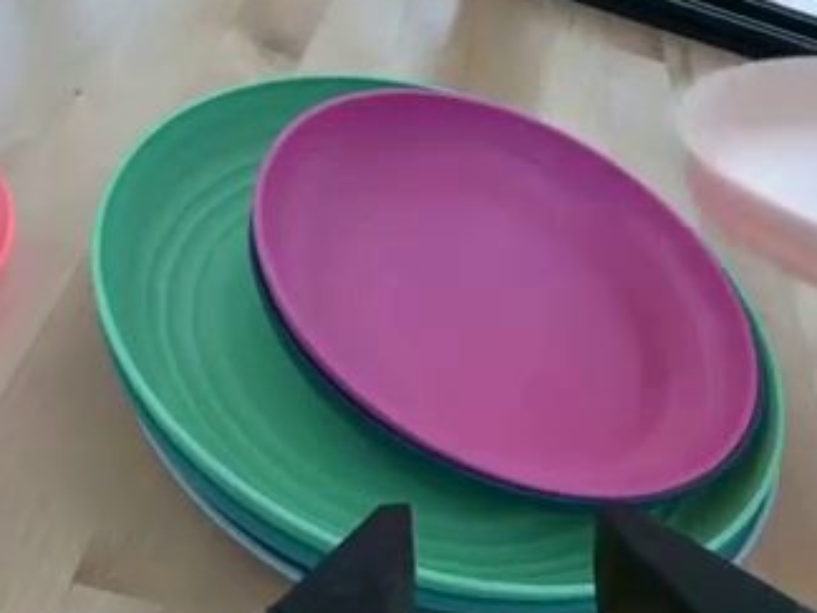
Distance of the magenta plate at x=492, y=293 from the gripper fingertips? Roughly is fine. roughly 207 millimeters
